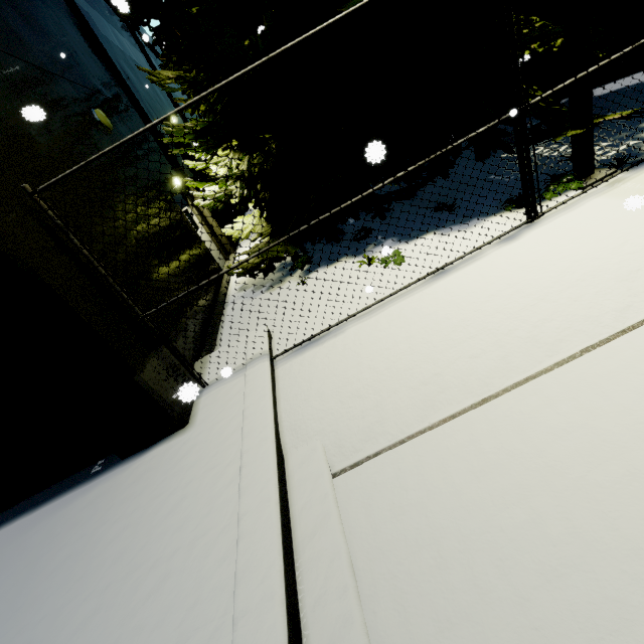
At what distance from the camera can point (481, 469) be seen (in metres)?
2.32

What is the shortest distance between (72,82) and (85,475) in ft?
24.0

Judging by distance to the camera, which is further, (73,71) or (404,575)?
(73,71)

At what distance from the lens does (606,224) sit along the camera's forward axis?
368 cm

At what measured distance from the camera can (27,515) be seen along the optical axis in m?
3.98

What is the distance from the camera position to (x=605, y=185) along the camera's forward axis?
14.4ft

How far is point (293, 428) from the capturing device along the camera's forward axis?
10.9 ft

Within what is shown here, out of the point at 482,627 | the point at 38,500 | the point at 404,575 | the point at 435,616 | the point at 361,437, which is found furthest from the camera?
the point at 38,500

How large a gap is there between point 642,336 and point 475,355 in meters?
1.22

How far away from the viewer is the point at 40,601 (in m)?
2.82

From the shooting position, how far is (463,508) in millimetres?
2172

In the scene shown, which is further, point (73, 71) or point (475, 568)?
point (73, 71)

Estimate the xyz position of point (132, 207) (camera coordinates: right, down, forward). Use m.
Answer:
(-3.57, -2.15, 6.05)

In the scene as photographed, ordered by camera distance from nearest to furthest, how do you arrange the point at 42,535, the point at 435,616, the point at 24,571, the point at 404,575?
the point at 435,616, the point at 404,575, the point at 24,571, the point at 42,535

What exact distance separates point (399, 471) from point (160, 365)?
3095mm

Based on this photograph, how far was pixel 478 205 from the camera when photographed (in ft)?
18.7

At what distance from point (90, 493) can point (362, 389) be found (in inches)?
134

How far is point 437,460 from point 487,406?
64 centimetres

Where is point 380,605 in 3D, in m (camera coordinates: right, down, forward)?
(0.36, 1.73, 1.97)

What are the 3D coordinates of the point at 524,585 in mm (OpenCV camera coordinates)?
(1104, 1432, 1753)

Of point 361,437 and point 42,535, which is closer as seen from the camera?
point 361,437

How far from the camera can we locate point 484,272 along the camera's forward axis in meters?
4.02

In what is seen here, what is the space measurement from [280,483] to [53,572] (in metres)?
2.37
